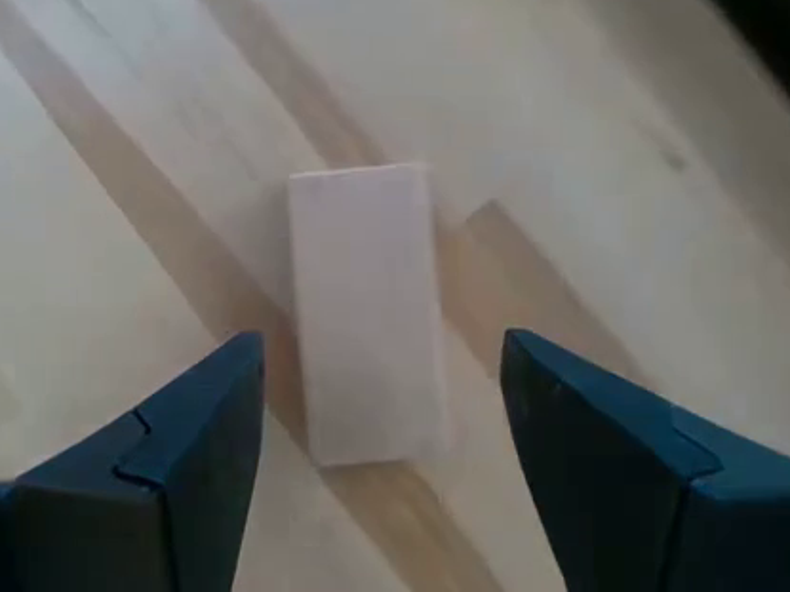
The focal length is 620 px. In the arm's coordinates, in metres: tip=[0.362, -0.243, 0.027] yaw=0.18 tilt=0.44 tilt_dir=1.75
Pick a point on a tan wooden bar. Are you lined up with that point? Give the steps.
Tan wooden bar: at (366, 318)
Spot straight below the gripper: (377, 343)
Gap right in the picture ≈ -0.003 m
Gap up in the picture ≈ 0.006 m
Picture right, in the arm's axes = (cos(yaw), sin(yaw)) = (cos(0.18), sin(0.18)) = (0.984, 0.179)
Picture up, in the arm's axes = (-sin(yaw), cos(yaw)) = (-0.179, 0.984)
Move = gap right × picture right + gap up × picture up = -0.003 × (0.984, 0.179) + 0.006 × (-0.179, 0.984) = (-0.004, 0.005) m
Target = tip + move = (0.362, -0.243) + (-0.004, 0.005) = (0.358, -0.238) m
Distance to move = √((-0.004)² + 0.005²) = 0.006 m
Lined up (within 0.02 m)? 0.006 < 0.02, so yes
